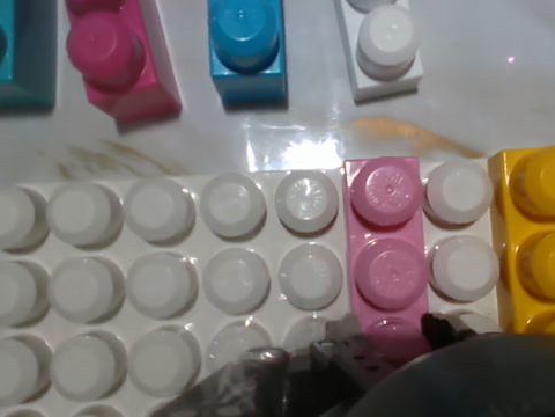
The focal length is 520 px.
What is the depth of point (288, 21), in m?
0.263
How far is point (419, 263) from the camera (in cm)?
20.7
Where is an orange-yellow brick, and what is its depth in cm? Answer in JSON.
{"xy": [549, 236], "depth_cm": 20.2}
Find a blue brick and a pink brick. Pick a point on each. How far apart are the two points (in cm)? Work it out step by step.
Blue brick: pixel (248, 46), depth ≈ 20.6 cm
Pink brick: pixel (387, 250), depth ≈ 20.7 cm
Gap across the image ≈ 9.7 cm
Depth gap = 20.7 − 20.6 = 0.1 cm
Total distance = √(gap across the image² + depth gap²) = √(9.7² + 0.1²) = 9.7 cm
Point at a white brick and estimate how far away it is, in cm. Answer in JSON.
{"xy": [384, 46], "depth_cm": 22.1}
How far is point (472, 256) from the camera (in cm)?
21.6
